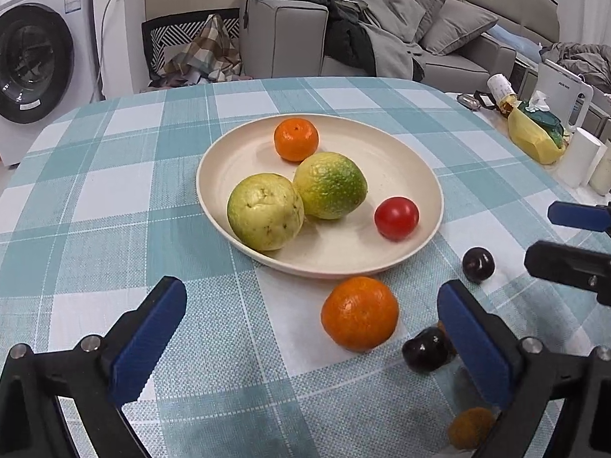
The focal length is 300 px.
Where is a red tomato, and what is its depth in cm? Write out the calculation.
Position in the image: (396, 215)
Edges: (380, 233), (412, 201)
Span in pixels = √((412 - 380)² + (233 - 201)²) = 45 px
True span ≈ 3.2 cm
Distance = focal length · true span / span in pixels = 300 · 3.2 / 45 = 21.3 cm
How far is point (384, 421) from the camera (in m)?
0.121
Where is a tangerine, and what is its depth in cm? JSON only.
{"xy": [361, 310], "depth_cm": 14.0}
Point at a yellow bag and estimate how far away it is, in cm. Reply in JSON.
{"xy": [529, 138], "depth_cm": 53.5}
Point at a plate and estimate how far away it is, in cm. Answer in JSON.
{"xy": [347, 246], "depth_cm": 20.9}
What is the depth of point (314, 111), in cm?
38.3
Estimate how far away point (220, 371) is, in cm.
13.6
